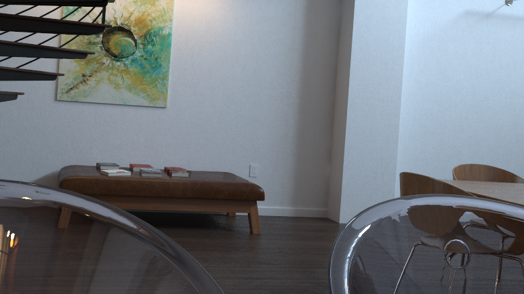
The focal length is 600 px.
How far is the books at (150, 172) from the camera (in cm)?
544.5
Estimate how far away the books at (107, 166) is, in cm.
572.1
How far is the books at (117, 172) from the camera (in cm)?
533.2
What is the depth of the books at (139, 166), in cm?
576.7
